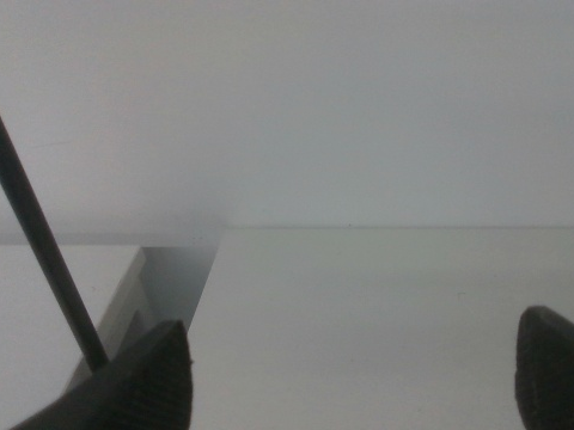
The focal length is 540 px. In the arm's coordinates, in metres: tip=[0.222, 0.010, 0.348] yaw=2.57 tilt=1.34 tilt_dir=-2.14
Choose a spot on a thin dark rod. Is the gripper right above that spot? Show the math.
Thin dark rod: pixel (24, 204)
Going straight down, the gripper lands: below the picture
Error right in the picture ≈ -0.197 m
Error up in the picture ≈ 0.195 m
Picture right, in the arm's axes = (cos(yaw), sin(yaw)) = (cos(2.57), sin(2.57)) = (-0.841, 0.541)
Picture up, in the arm's axes = (-sin(yaw), cos(yaw)) = (-0.541, -0.841)
Move = error right * picture right + error up * picture up = -0.197 * (-0.841, 0.541) + 0.195 * (-0.541, -0.841) = (0.060, -0.271) m
Target = tip + move = (0.222, 0.010) + (0.060, -0.271) = (0.282, -0.261) m
Distance to move = sqrt(0.060^2 + (-0.271)^2) = 0.278 m
Lined up (within 0.02 m)? 0.278 >= 0.02, so no
